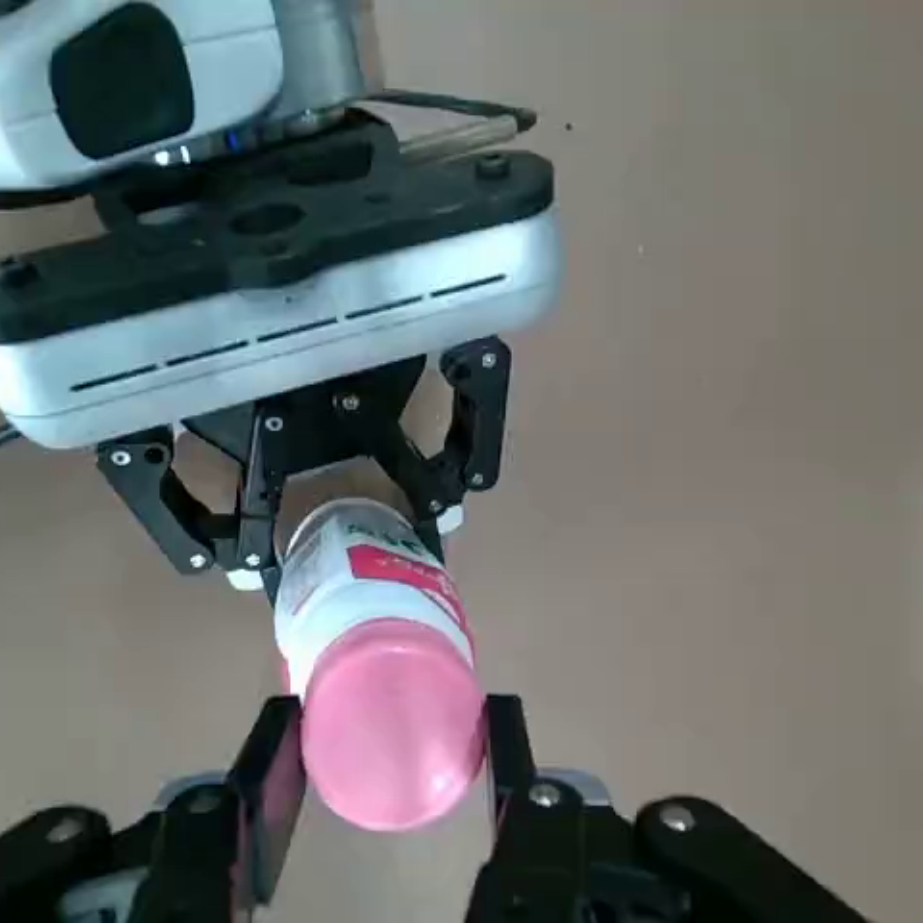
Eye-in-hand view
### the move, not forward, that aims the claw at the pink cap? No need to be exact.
Left by 2 millimeters; up by 6 millimeters.

